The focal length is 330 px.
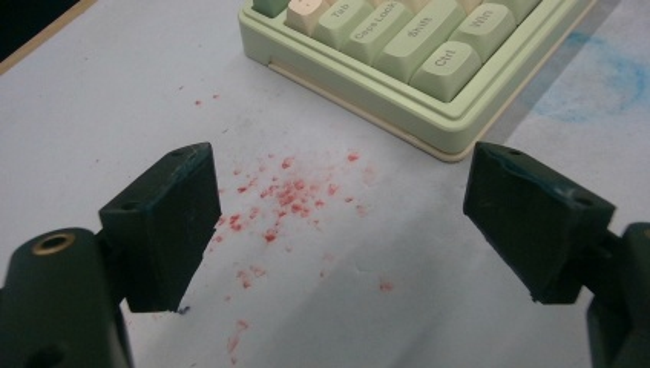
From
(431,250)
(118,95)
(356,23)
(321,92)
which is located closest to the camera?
(431,250)

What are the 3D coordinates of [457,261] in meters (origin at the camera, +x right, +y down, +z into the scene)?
(0.046, 0.027, 0.116)

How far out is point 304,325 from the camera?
121mm

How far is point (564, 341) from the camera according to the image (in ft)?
0.319

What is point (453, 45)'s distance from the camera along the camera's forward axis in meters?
0.126

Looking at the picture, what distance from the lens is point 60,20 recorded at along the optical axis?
366 millimetres

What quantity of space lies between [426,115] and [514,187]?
0.169 feet

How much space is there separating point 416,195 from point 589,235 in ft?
0.222

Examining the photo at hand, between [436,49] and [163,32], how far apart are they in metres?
0.218

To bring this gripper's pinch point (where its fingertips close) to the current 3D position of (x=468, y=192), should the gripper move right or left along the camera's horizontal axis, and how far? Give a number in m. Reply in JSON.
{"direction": "right", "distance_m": 0.038}

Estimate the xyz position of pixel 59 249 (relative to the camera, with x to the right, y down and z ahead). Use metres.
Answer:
(-0.052, 0.013, 0.065)

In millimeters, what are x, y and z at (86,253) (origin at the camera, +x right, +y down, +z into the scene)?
(-46, 13, 63)

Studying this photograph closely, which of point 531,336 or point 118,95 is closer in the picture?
point 531,336

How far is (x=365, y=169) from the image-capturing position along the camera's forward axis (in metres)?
0.145

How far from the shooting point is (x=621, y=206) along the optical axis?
0.362 feet

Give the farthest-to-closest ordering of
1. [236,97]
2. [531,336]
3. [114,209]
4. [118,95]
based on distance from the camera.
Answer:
[118,95]
[236,97]
[531,336]
[114,209]

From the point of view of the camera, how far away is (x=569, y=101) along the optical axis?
0.435 feet

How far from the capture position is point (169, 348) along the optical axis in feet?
0.430

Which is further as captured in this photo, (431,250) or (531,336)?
(431,250)

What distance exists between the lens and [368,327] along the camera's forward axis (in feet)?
0.375

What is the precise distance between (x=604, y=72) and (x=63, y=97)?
0.335 metres

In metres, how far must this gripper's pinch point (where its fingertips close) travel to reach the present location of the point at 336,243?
0.038

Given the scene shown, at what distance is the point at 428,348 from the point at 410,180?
0.063 meters

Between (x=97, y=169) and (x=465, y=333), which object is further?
(x=97, y=169)

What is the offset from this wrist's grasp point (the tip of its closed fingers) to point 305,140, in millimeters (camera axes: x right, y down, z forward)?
(-14, -17, 55)

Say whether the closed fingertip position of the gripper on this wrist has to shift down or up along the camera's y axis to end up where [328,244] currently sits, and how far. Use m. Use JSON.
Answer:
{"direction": "down", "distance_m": 0.029}
